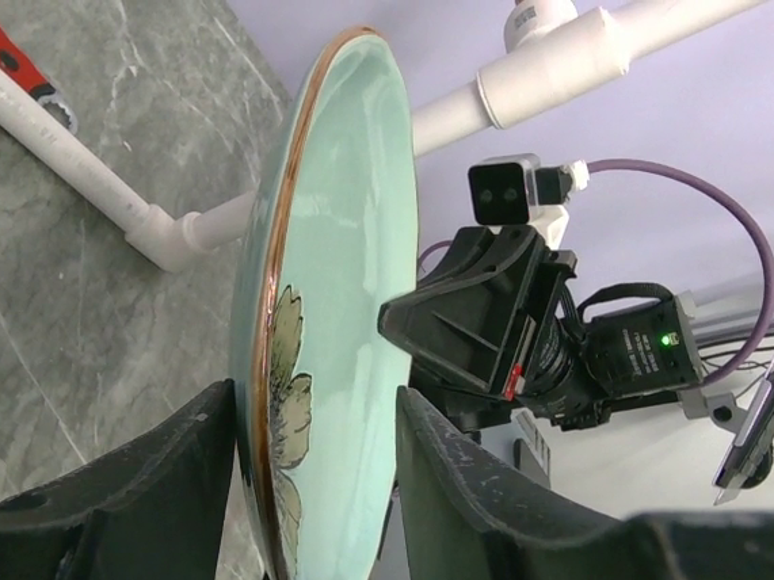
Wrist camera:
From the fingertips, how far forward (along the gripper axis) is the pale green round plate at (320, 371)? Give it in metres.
0.043
